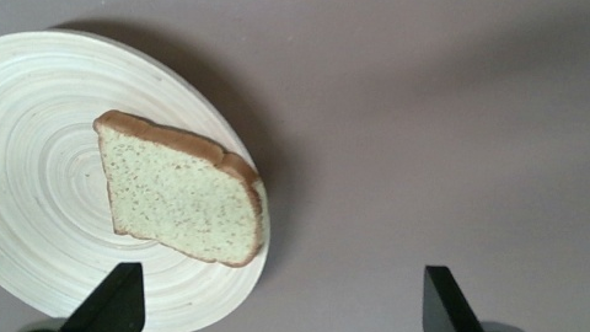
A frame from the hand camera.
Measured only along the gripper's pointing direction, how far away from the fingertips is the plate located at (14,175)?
For the fingertips to be even with the plate located at (14,175), the arm must advance 0.252 meters.
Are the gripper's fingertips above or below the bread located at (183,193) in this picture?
In the picture, the gripper's fingertips are below the bread located at (183,193).
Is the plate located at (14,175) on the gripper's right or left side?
Horizontally, the plate located at (14,175) is offset from the gripper to the left.
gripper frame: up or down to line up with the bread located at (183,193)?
To aim directly at the bread located at (183,193), the end effector must shift, in its own frame, down.
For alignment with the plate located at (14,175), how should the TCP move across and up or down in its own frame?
The alignment correction needed for the plate located at (14,175) in the tool frame is 0.256 meters to the left and 0.033 meters down.
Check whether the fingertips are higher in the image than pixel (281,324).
Yes.
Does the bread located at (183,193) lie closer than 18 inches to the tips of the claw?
Yes.
